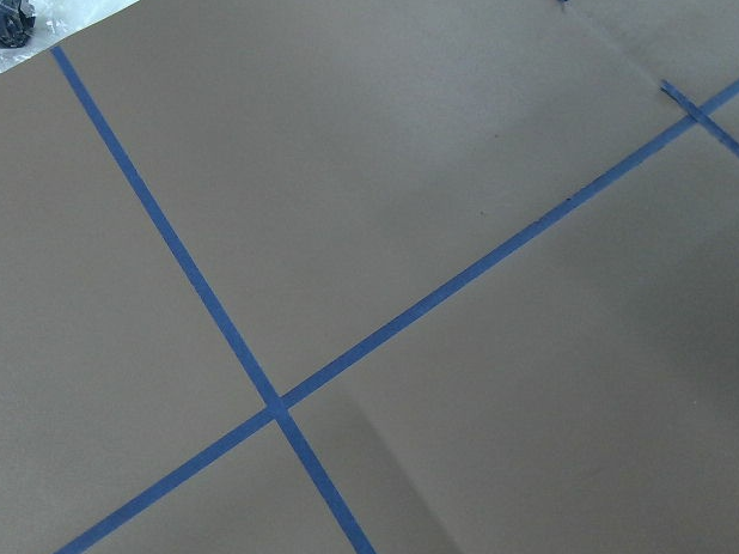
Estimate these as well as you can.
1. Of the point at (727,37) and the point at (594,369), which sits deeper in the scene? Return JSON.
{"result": "point at (727,37)"}
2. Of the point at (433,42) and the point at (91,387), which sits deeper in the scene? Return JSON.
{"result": "point at (433,42)"}
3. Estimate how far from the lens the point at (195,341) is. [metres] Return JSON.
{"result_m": 0.399}
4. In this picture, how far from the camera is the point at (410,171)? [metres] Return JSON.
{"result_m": 0.442}
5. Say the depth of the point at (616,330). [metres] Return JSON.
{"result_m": 0.386}
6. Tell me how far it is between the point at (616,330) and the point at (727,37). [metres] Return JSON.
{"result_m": 0.292}
